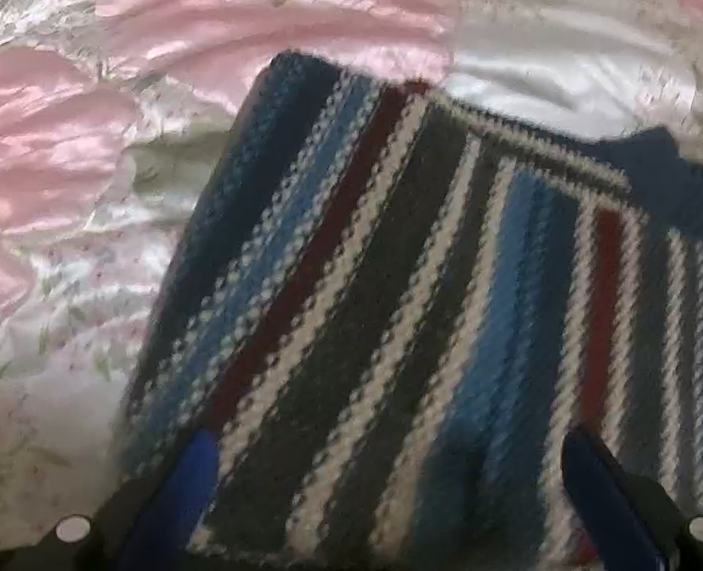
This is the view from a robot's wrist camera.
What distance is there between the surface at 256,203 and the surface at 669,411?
approximately 165 millimeters
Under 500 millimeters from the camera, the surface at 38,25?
yep
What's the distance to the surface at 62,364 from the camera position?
approximately 137 millimeters
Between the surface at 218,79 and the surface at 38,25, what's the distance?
approximately 136 millimeters
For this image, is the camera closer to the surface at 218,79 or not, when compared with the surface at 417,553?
nope
